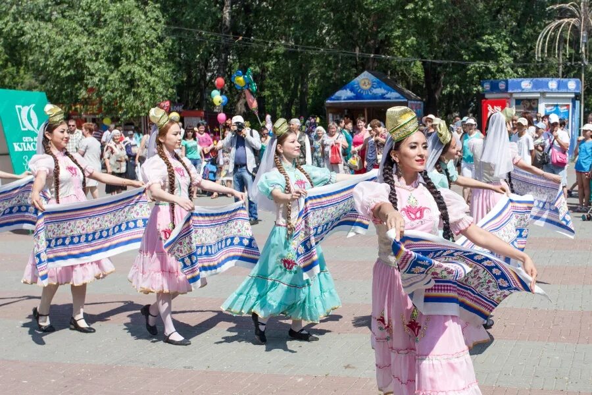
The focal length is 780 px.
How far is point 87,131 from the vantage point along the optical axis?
16.2 meters

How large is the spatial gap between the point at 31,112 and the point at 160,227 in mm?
8946

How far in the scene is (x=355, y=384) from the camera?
5246mm

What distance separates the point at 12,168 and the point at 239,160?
160 inches

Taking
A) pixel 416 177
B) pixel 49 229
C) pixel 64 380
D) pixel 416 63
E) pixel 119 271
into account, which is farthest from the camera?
pixel 416 63

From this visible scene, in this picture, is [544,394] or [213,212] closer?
[544,394]

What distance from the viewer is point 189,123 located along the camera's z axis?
3195 centimetres

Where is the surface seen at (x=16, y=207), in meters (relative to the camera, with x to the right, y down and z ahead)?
(-2.70, 0.10, 7.47)

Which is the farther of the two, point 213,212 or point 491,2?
point 491,2

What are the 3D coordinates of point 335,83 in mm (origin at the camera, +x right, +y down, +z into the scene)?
(1713, -4912, 33375)

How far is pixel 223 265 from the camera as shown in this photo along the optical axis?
650 cm

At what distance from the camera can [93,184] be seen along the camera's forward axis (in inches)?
564

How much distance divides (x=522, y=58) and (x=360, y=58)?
22.6 ft

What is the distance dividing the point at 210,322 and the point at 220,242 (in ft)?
3.40

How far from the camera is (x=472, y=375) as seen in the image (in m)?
3.80

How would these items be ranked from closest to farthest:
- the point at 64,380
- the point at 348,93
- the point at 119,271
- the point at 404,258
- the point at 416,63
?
1. the point at 404,258
2. the point at 64,380
3. the point at 119,271
4. the point at 348,93
5. the point at 416,63

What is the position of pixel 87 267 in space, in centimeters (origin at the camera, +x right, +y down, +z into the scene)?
(-186, 62, 691)

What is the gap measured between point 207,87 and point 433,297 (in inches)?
1353

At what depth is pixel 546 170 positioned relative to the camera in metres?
14.9

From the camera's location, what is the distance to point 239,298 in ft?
21.1

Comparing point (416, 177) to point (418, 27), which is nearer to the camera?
point (416, 177)

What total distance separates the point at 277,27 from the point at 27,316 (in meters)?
28.6

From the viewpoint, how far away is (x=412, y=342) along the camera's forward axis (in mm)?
3980
